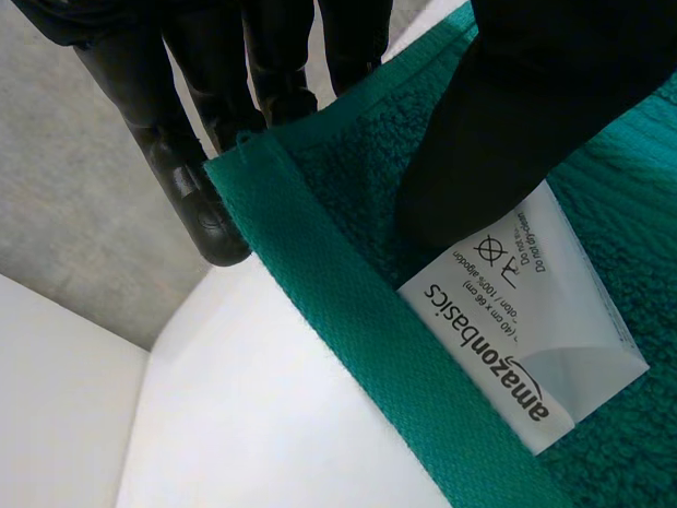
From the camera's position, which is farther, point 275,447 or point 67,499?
point 67,499

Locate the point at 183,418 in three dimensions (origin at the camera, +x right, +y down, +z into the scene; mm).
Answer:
(-128, 137, 352)

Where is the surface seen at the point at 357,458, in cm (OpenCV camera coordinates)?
(0.8, 8.5, 17.6)

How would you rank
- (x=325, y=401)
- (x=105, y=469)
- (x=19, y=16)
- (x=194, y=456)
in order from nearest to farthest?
(x=325, y=401) < (x=194, y=456) < (x=105, y=469) < (x=19, y=16)

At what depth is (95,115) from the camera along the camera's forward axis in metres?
0.502

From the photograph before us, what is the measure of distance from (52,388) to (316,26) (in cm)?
50.5

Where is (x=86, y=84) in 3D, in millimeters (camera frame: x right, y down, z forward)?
(-289, -194, 490)

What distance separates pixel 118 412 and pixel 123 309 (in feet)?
0.547

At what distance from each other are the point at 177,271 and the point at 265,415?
38.4 centimetres

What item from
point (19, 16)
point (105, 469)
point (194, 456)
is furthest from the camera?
point (19, 16)

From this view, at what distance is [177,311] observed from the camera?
1.967ft

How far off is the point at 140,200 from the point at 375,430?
1.562 ft

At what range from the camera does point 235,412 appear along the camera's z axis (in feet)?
0.940

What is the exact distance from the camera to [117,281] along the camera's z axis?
0.568 meters

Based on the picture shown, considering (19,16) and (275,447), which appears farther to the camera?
(19,16)

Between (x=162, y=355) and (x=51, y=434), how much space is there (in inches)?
6.30

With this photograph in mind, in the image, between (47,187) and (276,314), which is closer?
(276,314)

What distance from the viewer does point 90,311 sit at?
56.9cm

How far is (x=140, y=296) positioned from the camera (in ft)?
1.911

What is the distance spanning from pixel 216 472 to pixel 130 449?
8.37 inches

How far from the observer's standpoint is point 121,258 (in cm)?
56.1

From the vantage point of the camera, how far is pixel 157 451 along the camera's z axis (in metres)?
0.358

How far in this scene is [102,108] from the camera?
0.502m
